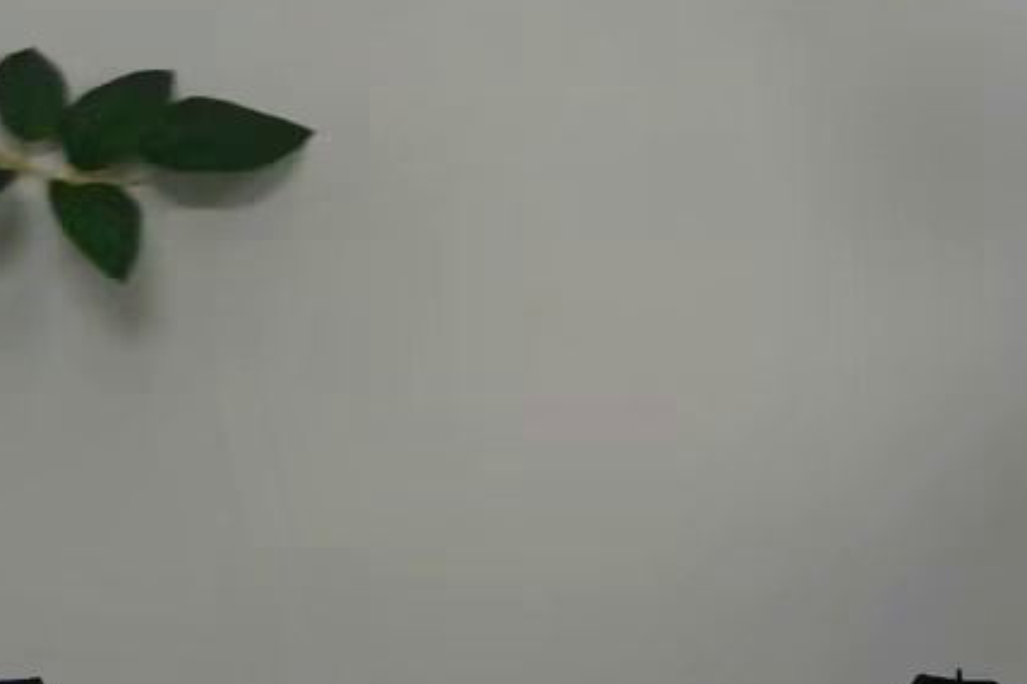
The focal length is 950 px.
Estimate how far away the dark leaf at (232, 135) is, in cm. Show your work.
Physical span ≈ 7.0 cm
Endpoints: (145, 135), (310, 135)
Span in the image = 310 − 145 = 165 px
Distance from the camera = focal length × physical span / span in the image = 950 × 7.0 / 165 = 40.3 cm
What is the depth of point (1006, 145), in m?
0.648
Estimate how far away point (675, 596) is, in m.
0.401
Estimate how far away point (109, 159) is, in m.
0.364
